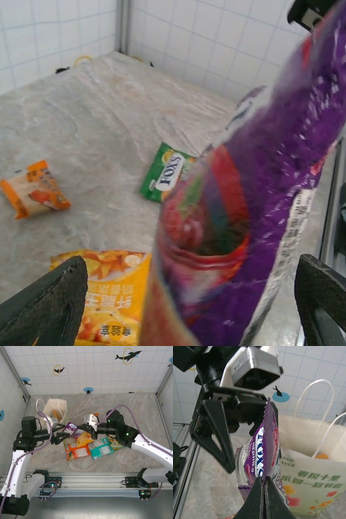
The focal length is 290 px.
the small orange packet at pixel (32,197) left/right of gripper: Left
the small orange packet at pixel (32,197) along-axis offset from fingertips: 280 mm
